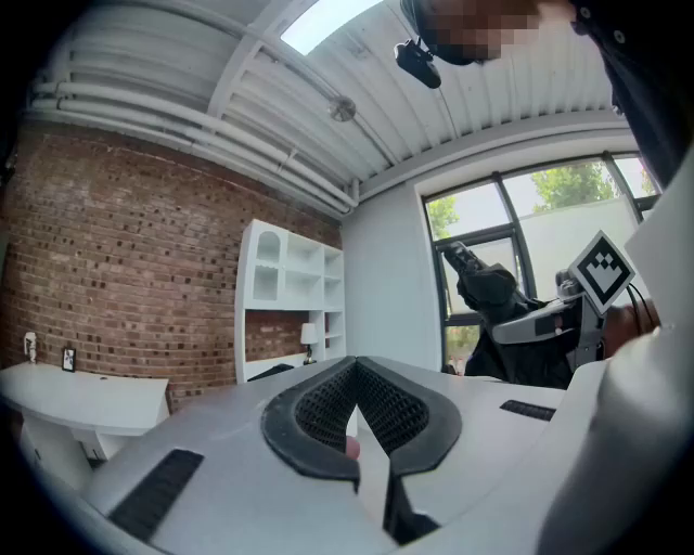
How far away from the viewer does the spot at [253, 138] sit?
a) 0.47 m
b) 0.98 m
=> b)
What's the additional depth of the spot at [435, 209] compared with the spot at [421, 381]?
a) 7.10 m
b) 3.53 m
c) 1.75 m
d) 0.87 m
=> c)
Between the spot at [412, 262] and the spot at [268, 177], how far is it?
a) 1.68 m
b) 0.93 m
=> a)
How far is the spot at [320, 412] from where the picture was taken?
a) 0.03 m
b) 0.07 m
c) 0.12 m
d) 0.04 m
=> b)
